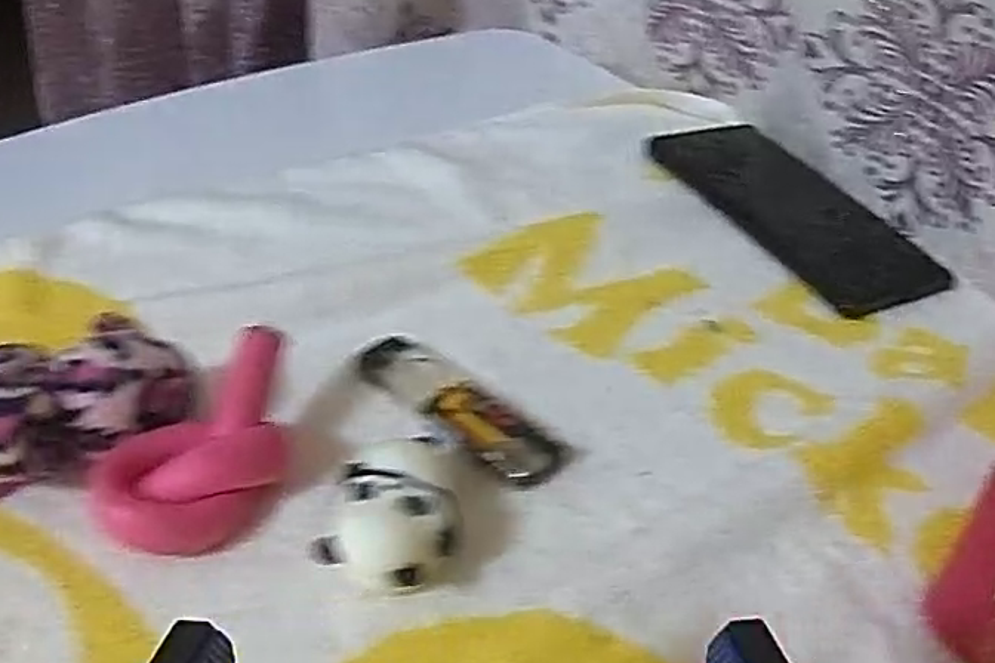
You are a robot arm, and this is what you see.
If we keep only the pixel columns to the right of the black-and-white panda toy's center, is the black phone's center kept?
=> yes
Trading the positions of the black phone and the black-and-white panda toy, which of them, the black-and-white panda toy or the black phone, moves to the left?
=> the black phone
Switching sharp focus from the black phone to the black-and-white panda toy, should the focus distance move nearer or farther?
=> nearer
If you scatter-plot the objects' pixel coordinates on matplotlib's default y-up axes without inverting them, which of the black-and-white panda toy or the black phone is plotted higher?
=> the black-and-white panda toy
